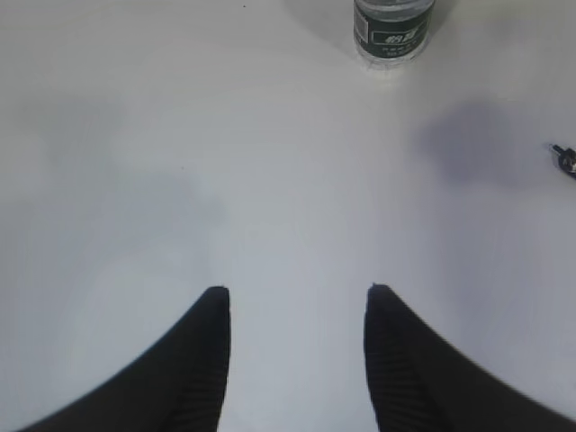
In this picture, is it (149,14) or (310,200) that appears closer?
(310,200)

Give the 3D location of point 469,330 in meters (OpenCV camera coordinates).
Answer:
(0.138, 0.098, 0.340)

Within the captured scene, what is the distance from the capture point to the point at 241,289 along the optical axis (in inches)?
14.63

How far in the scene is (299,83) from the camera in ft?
1.289

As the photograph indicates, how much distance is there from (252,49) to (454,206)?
225mm

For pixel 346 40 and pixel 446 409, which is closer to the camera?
pixel 446 409

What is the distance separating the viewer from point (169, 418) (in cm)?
6.6

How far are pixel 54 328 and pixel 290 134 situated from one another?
0.879 ft

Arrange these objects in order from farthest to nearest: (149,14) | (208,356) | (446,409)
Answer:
(149,14) → (208,356) → (446,409)

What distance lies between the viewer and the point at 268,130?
1.280ft

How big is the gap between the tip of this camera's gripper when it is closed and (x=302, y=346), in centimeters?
25.1

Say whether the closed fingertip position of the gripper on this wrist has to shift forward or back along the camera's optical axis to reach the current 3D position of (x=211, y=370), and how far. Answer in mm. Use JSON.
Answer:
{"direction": "back", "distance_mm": 23}

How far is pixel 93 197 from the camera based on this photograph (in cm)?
40.6

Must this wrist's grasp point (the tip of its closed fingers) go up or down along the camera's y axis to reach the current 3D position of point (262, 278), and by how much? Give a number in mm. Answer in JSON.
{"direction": "down", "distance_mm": 33}

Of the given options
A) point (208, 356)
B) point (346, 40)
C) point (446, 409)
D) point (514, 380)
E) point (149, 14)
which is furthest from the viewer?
point (149, 14)

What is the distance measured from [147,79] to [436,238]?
0.294 meters

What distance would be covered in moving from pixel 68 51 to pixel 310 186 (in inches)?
10.76

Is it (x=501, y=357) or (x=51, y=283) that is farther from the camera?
(x=51, y=283)

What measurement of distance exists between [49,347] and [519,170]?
421 millimetres

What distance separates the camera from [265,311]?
0.366 metres

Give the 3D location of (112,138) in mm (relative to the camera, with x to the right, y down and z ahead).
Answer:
(-163, -59, 412)

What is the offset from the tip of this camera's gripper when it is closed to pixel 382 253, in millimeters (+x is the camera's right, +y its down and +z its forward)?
(74, 10, 238)

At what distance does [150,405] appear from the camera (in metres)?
0.067

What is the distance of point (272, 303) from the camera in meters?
0.366

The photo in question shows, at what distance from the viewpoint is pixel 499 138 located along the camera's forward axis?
0.359m

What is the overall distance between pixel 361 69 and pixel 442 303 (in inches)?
8.11

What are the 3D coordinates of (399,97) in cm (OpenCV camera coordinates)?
(9.4, -8.8, 37.7)
